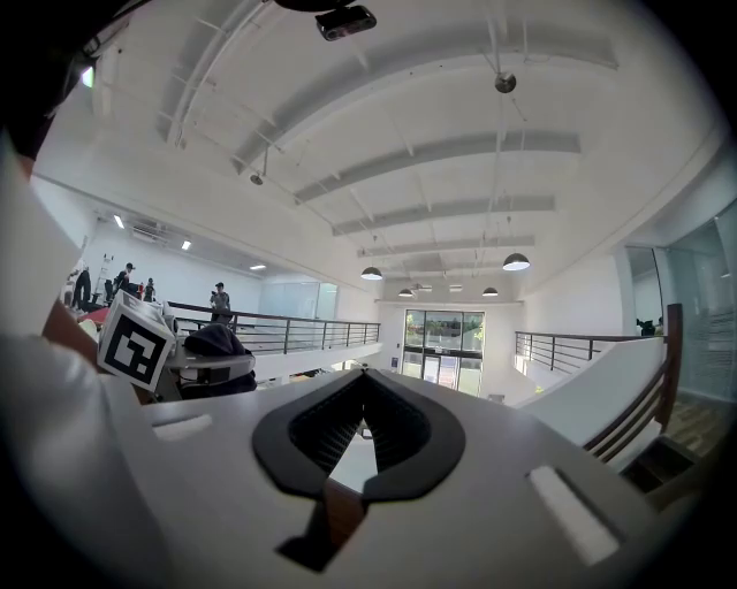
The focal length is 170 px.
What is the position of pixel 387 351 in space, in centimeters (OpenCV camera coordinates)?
(83.2, 232.5, 671.9)

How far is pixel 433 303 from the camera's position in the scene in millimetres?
6087

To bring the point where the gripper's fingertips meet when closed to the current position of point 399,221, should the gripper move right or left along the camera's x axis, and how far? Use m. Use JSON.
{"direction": "right", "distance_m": 0.697}

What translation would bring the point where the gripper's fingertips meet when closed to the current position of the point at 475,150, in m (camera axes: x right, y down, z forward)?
(1.417, -1.910, 1.591)

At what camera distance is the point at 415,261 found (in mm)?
5501

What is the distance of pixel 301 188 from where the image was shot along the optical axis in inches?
117.25

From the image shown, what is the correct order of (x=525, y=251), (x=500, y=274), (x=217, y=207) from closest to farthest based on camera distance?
(x=217, y=207)
(x=525, y=251)
(x=500, y=274)

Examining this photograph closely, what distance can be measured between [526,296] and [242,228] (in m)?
7.146

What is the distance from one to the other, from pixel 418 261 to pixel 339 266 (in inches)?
99.43

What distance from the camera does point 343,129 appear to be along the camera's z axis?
5.845 feet

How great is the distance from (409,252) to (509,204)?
8.575 feet

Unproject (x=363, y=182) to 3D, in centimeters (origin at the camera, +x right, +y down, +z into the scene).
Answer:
(-5.0, -178.9, 257.2)

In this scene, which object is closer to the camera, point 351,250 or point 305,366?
point 305,366

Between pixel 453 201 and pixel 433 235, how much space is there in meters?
1.045

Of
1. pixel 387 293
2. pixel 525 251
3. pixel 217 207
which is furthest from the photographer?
pixel 387 293

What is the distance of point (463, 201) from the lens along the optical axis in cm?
284.4

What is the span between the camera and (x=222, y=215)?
2289 mm

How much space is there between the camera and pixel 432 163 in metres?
2.027

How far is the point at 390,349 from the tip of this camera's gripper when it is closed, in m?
6.986

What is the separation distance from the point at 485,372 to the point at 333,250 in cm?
642.2

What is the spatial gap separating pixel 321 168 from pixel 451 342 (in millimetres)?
6502

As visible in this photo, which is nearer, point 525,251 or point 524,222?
point 524,222

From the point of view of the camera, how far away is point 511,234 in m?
3.262

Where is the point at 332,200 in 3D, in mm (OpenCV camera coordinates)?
(-693, -1872, 3300)

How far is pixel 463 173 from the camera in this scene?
7.284 ft

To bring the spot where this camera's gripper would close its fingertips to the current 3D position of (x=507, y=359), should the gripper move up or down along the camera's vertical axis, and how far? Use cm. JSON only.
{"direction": "down", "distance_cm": 222.8}

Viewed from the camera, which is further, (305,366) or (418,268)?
(418,268)
